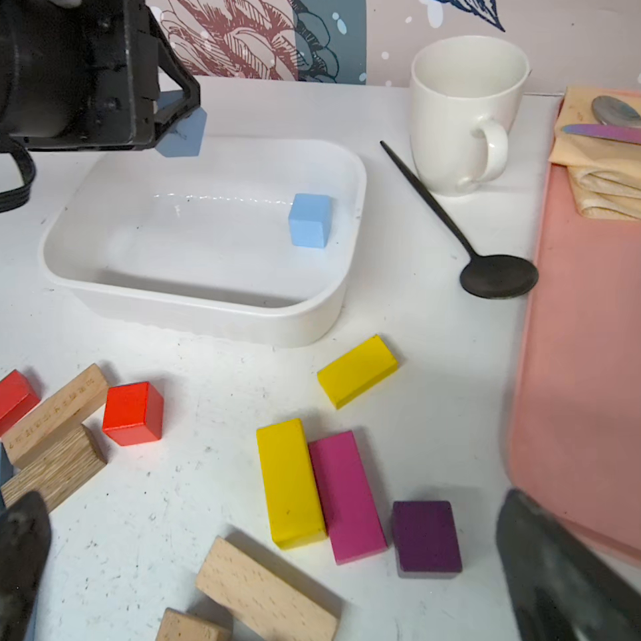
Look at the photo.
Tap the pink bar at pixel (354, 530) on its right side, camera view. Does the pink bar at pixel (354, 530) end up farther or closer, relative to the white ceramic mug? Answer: farther
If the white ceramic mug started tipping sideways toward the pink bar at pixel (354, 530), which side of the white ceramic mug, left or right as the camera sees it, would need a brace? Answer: left
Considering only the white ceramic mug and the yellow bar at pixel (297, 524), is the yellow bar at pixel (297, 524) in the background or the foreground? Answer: the foreground
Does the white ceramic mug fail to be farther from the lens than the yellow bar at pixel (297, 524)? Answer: no
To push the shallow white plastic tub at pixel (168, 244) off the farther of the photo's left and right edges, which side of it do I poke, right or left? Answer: left
